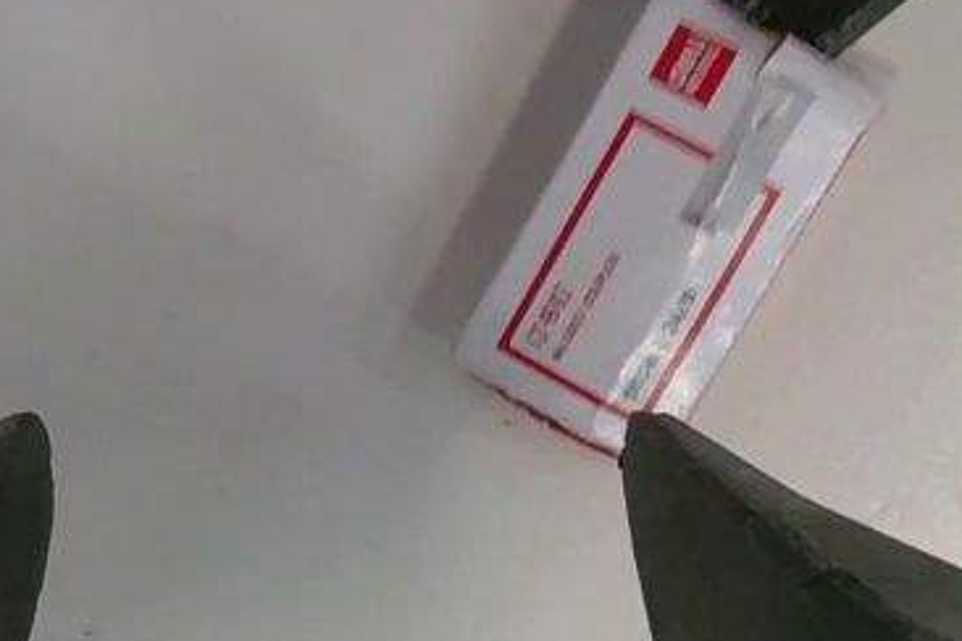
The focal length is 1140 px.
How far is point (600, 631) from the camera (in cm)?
19.4
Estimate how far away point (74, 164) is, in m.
0.207
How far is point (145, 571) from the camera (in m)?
0.206
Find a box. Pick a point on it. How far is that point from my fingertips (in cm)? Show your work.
Where the fingertips would meet: pixel (337, 443), depth ≈ 14.9 cm
Box: pixel (663, 224), depth ≈ 17.5 cm
Forward = object depth - fingertip depth = 17.5 - 14.9 = 2.6 cm
Right of the fingertips ≈ 5.0 cm
Down from the fingertips ≈ -3.1 cm
Distance = √(forward² + right² + down²) = √(2.6² + 5.0² + (-3.1)²) = 6.4 cm
